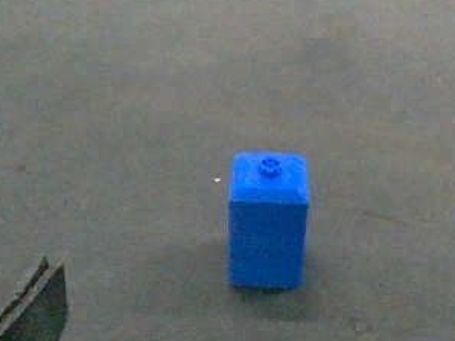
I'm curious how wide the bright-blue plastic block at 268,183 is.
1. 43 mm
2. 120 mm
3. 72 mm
1
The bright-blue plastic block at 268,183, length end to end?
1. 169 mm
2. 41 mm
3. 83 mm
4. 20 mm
3
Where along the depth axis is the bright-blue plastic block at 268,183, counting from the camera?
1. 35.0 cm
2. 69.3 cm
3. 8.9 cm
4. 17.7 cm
1
